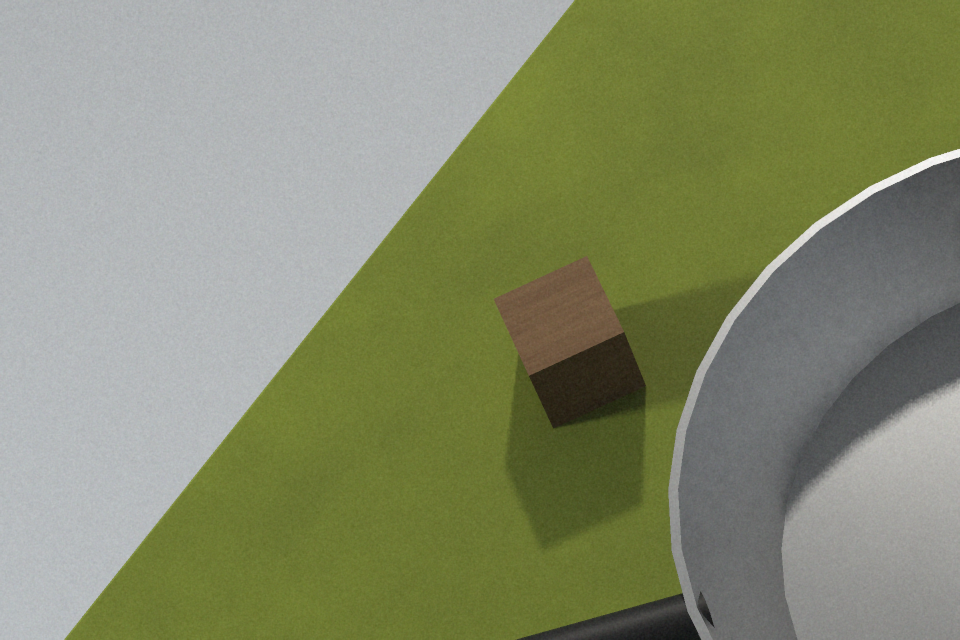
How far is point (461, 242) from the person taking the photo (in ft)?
3.539

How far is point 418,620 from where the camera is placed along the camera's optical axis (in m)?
1.003

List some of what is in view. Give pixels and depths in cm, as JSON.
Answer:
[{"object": "cube", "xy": [570, 342], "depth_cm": 100.5}]

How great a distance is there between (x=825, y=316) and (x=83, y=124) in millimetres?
1191

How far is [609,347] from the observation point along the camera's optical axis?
1006 mm

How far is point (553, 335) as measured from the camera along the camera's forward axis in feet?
3.307

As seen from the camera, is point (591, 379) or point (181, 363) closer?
point (591, 379)

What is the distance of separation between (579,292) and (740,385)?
6.6 cm

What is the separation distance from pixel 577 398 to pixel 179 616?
0.146 m

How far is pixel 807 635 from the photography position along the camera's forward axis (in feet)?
3.153

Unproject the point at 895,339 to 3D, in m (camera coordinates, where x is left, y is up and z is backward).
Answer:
(-0.132, -0.006, -1.009)

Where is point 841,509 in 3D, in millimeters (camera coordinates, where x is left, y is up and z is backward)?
(-111, -58, -981)

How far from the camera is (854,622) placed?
0.959 m

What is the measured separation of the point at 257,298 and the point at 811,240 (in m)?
1.045

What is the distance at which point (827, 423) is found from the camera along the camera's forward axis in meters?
0.999

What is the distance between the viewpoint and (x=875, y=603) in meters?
0.961

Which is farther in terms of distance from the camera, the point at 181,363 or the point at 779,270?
the point at 181,363
